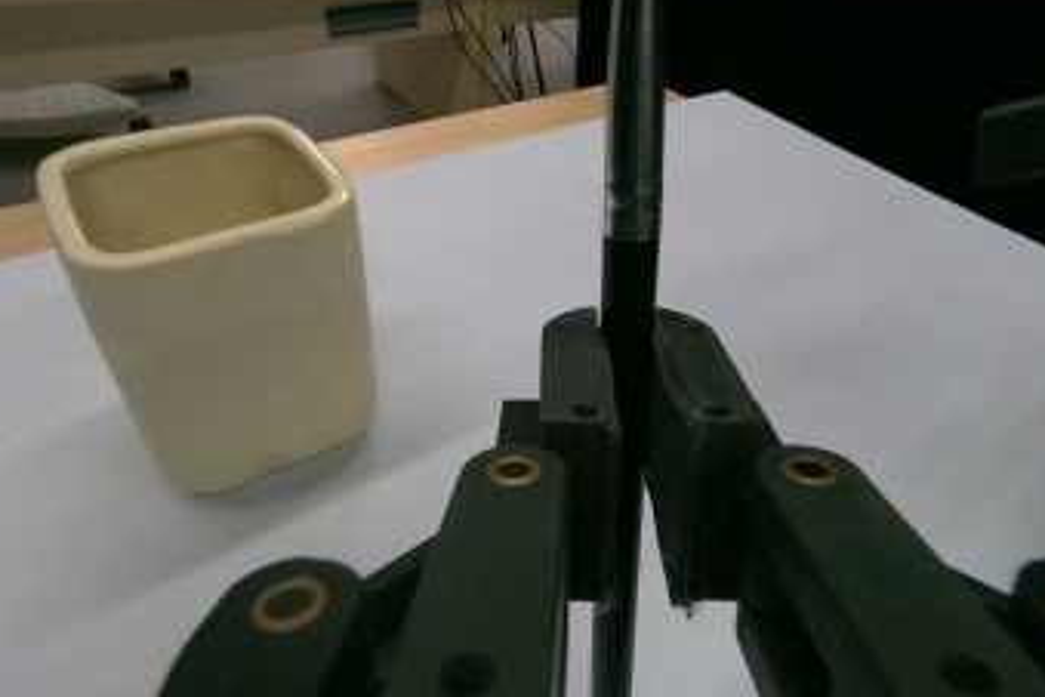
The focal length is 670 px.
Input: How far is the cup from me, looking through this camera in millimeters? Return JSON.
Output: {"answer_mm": 247}
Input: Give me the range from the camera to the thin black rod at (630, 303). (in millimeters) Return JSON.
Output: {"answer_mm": 80}
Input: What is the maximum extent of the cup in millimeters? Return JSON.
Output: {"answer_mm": 126}
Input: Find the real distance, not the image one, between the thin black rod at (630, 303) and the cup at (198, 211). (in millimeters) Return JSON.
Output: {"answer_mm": 222}
